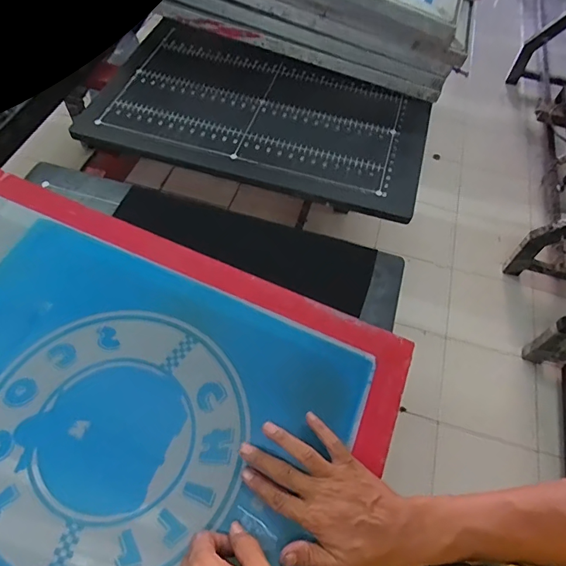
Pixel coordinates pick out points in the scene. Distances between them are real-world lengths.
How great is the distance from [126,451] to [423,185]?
1760 mm

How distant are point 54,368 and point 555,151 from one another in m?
2.26

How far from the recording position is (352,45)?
0.81m

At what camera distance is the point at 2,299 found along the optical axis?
1.608ft

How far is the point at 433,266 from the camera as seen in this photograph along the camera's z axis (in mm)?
1721

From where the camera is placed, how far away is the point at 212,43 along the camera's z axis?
926 mm

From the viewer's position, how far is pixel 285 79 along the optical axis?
896 mm

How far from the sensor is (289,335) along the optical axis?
0.52m

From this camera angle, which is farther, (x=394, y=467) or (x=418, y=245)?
(x=418, y=245)

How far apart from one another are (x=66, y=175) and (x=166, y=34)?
0.44 m

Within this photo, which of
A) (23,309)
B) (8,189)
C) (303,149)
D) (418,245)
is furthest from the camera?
(418,245)

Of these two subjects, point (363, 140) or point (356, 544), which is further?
point (363, 140)

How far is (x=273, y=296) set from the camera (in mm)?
552

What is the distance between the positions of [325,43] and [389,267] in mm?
478

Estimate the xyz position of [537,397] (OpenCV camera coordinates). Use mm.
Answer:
(871, 392, 1499)

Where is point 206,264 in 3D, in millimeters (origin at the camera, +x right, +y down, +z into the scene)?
(-98, -24, 560)

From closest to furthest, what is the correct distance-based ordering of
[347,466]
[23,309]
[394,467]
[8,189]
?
[347,466]
[23,309]
[8,189]
[394,467]

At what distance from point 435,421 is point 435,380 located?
0.14 m

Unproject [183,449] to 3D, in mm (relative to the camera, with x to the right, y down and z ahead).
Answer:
(-102, 171, 449)

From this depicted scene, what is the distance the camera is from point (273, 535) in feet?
1.36

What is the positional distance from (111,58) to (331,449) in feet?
2.76

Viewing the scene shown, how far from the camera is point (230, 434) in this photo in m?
0.46

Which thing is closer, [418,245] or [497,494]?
[497,494]
